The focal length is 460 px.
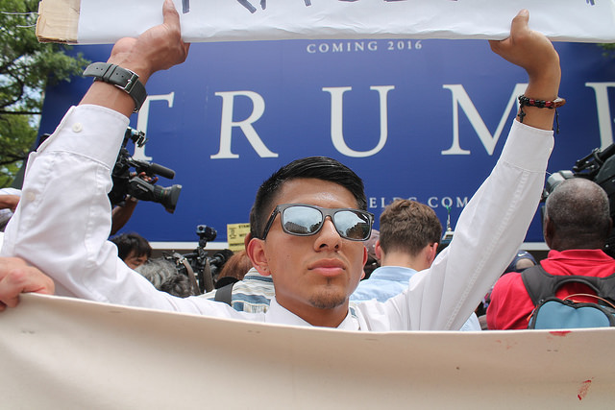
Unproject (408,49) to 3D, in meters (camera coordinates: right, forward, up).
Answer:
(1.15, 5.16, 1.76)

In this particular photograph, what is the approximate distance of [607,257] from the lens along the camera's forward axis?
1963 mm

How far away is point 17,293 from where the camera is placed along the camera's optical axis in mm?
1003

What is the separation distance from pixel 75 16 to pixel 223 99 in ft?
12.7

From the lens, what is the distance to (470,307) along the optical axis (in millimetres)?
1349

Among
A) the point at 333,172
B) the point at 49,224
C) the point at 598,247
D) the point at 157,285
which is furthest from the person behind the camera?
the point at 157,285

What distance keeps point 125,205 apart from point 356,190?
103 inches

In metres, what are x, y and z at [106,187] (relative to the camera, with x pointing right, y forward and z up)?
(-0.52, 1.18, 0.04)

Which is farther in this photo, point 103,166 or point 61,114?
point 61,114

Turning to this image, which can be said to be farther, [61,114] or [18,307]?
[61,114]

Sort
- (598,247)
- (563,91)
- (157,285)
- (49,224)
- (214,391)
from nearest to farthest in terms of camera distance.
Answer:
(214,391) → (49,224) → (598,247) → (157,285) → (563,91)

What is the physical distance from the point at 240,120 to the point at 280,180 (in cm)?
375

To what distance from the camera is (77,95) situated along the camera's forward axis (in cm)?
557

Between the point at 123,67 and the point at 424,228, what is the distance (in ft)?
5.31

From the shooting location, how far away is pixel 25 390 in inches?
38.6

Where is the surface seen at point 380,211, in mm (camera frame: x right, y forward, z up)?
(752, 4727, -70)

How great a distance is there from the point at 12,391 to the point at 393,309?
103 cm

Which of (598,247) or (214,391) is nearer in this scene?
(214,391)

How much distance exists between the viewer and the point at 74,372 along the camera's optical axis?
972 mm

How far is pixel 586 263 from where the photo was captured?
1.92 meters

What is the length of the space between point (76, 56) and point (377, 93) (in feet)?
12.6

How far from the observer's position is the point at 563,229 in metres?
2.03

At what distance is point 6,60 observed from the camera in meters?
5.89
